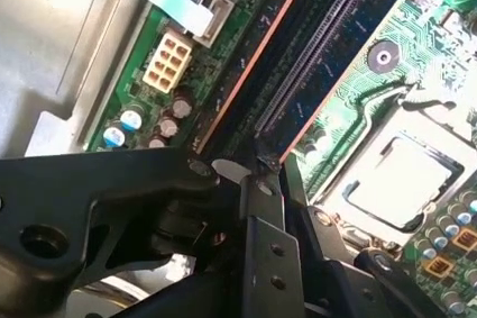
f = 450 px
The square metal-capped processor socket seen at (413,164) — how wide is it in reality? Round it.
0.06 m
